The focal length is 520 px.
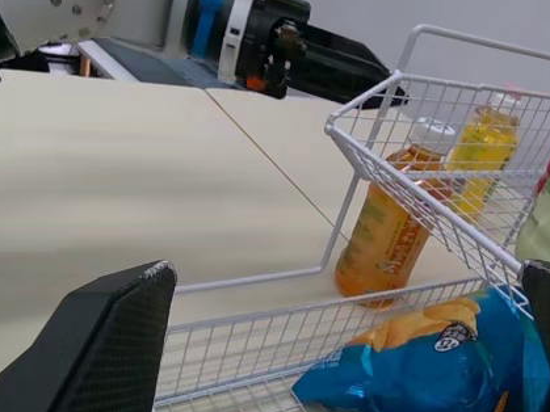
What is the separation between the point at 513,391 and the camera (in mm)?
234

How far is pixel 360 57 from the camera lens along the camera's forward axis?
34.7cm

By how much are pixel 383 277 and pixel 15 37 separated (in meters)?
0.289

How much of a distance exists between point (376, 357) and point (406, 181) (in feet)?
0.344

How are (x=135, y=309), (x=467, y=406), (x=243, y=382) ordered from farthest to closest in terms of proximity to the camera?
(x=243, y=382) → (x=467, y=406) → (x=135, y=309)

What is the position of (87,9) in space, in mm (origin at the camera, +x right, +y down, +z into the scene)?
(-107, -112, 304)

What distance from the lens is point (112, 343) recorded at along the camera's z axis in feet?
0.234

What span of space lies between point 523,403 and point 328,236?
0.277 meters

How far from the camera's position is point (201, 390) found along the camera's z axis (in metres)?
0.308

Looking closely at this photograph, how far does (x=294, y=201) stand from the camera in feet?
1.805

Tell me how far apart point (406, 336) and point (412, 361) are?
16 millimetres

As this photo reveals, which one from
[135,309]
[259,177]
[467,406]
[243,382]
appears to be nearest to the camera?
[135,309]

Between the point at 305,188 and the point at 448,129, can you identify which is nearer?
the point at 448,129

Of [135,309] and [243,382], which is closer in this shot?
[135,309]

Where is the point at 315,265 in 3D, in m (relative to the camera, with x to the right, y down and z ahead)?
(0.037, 0.054, 0.460)

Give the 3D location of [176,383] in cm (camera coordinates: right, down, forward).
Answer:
(-6.0, 10.9, 31.3)

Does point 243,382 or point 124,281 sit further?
point 243,382

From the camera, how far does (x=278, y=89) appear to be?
0.350 metres

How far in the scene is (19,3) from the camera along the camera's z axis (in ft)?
0.929

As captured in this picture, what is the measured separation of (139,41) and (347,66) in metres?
0.133

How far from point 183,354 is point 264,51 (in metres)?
0.198

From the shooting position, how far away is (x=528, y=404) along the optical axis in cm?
24.4

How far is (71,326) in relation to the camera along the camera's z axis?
0.230 ft
